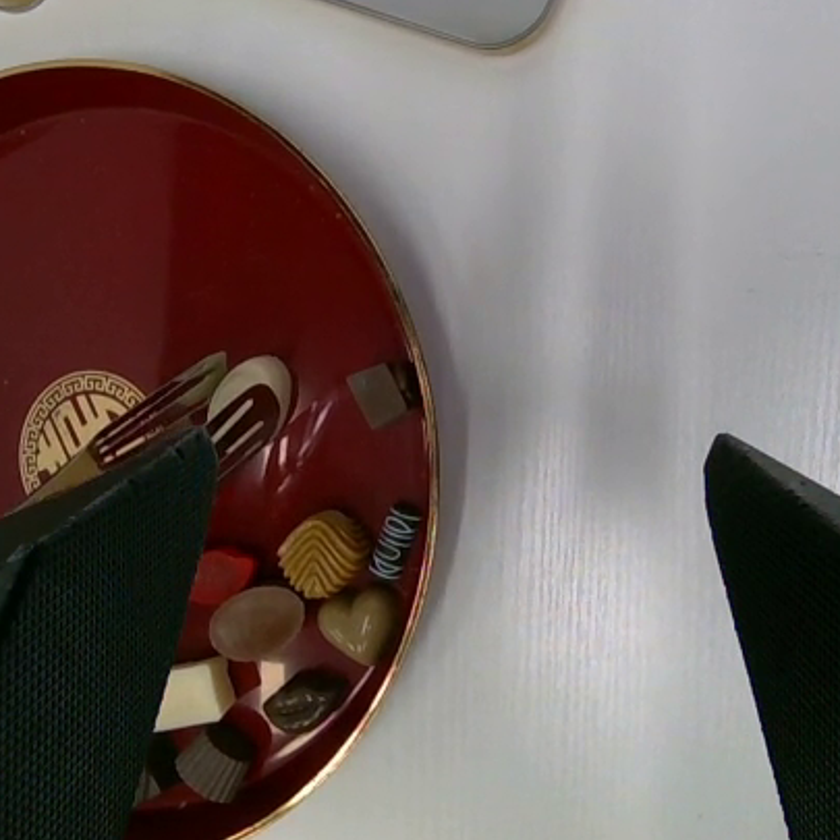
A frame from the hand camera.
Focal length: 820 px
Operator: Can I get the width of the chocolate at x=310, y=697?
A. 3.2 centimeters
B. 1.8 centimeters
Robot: B
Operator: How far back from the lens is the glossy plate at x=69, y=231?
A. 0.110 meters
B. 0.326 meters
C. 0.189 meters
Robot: B
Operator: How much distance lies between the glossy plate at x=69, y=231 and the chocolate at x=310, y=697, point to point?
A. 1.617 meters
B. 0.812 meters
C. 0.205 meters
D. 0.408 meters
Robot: C
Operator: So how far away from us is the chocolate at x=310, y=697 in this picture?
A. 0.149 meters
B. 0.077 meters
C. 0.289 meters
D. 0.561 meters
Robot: C
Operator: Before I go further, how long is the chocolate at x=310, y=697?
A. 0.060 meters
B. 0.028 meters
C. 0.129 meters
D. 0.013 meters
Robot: B
